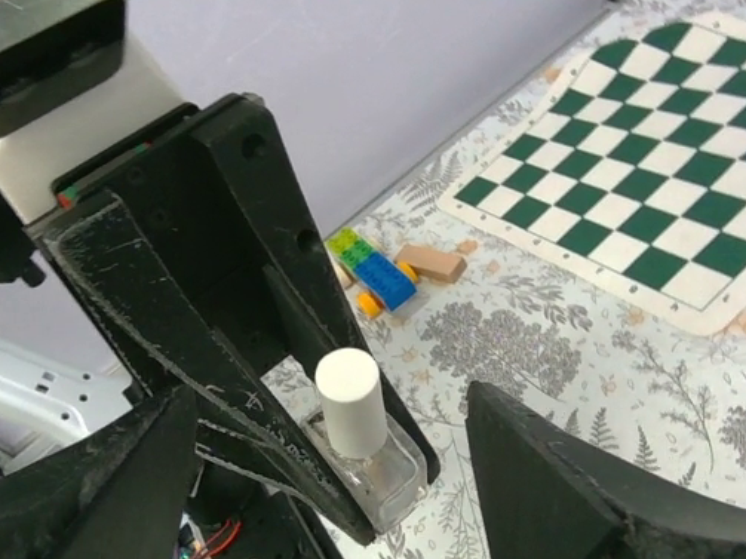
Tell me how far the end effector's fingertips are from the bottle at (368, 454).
30 mm
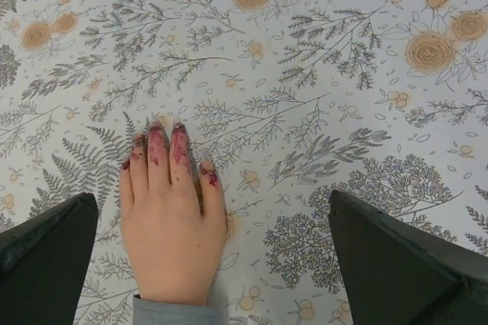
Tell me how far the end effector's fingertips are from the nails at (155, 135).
242 mm
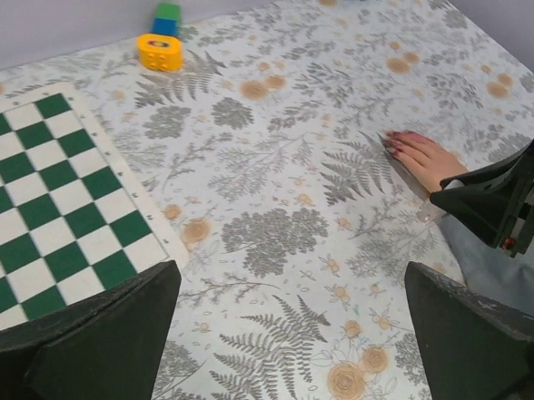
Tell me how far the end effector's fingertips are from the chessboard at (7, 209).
434 mm
